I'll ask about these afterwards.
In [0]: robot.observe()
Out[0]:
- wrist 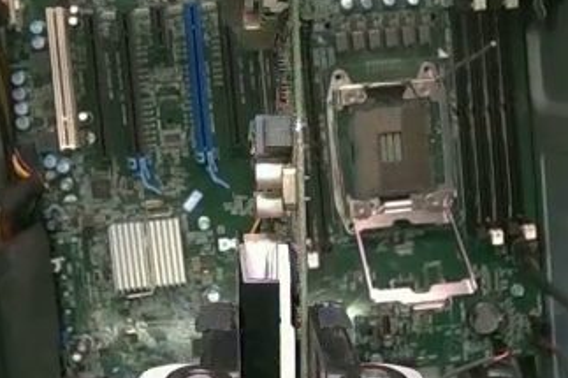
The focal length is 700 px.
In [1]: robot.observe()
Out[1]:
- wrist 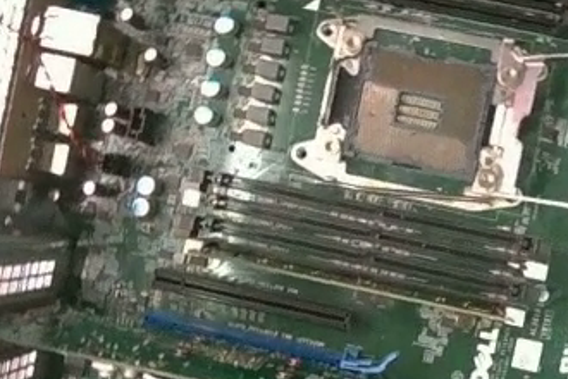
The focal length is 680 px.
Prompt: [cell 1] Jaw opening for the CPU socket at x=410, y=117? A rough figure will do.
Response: 9 cm

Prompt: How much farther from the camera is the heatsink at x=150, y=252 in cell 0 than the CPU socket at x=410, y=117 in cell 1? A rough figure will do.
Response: 13 cm

